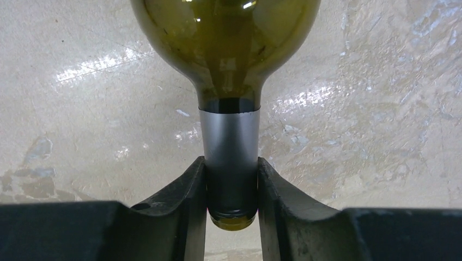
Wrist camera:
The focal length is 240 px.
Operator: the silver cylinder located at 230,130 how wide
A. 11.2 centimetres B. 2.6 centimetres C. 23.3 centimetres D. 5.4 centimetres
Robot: B. 2.6 centimetres
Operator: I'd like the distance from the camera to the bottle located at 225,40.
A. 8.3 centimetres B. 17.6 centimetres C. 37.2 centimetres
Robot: A. 8.3 centimetres
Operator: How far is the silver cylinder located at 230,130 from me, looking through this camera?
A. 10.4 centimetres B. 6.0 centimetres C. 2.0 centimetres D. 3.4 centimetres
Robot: A. 10.4 centimetres
